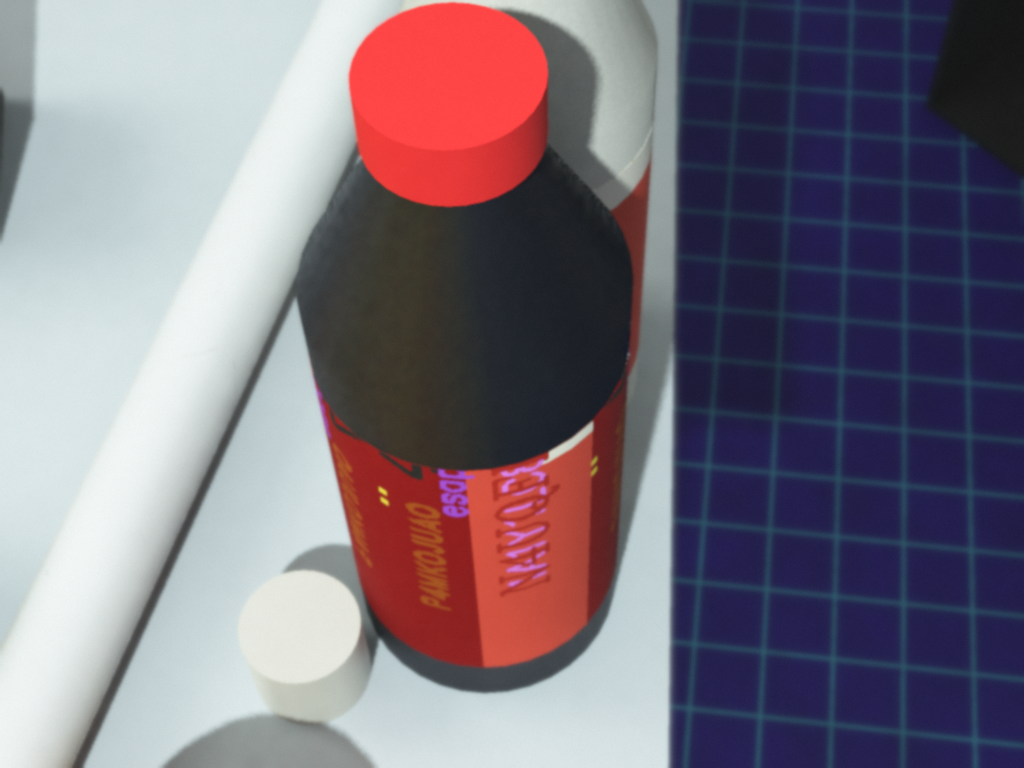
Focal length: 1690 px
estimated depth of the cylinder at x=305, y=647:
36.1 centimeters.
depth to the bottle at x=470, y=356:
27.5 centimeters.
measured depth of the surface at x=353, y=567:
39.8 centimeters.
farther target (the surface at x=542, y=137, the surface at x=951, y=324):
The surface at x=951, y=324.
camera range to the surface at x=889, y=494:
146.4 centimeters.
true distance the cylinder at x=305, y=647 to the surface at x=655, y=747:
8.0 centimeters.
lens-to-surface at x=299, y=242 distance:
43.0 centimeters.
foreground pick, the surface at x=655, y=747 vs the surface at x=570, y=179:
The surface at x=570, y=179.
